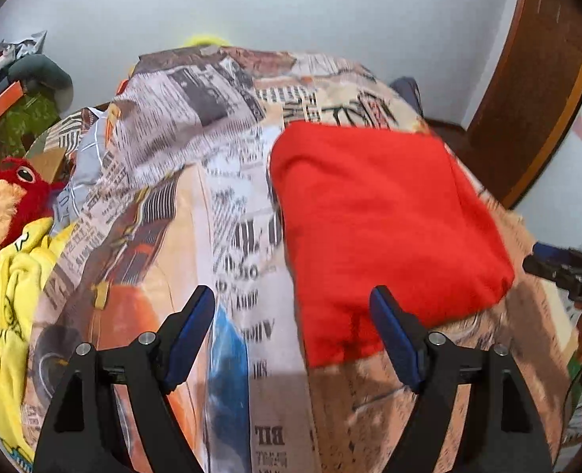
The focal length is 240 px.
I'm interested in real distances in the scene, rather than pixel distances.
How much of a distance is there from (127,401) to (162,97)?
458 mm

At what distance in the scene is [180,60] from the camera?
0.384m

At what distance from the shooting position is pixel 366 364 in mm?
171

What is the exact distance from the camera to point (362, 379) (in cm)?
16.3

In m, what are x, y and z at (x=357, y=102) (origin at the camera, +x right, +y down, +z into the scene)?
(0.138, -0.277, 0.436)

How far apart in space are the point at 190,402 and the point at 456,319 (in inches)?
10.50

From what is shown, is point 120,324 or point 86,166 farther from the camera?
point 86,166

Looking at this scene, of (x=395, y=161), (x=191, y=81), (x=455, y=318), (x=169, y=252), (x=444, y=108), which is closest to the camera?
(x=455, y=318)

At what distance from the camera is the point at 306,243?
17.9 centimetres

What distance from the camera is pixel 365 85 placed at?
48.4 centimetres

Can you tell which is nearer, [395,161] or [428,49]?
[395,161]

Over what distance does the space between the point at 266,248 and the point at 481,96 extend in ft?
7.371

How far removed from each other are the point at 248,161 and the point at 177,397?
30.5 cm

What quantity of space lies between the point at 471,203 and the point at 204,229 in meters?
0.334

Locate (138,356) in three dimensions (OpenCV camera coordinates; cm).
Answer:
(-5.1, 4.1, 6.3)

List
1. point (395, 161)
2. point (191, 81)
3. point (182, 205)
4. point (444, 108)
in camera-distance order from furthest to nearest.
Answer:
point (444, 108)
point (191, 81)
point (182, 205)
point (395, 161)

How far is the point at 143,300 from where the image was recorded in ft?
0.753

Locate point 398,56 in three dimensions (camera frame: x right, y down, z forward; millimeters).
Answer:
(681, -1125, 1106)

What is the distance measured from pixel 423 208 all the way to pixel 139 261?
0.329 metres

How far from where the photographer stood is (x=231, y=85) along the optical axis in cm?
42.5

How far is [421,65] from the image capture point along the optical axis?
1.159 metres

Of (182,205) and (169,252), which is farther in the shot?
(182,205)

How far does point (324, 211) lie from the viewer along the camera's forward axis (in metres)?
0.188
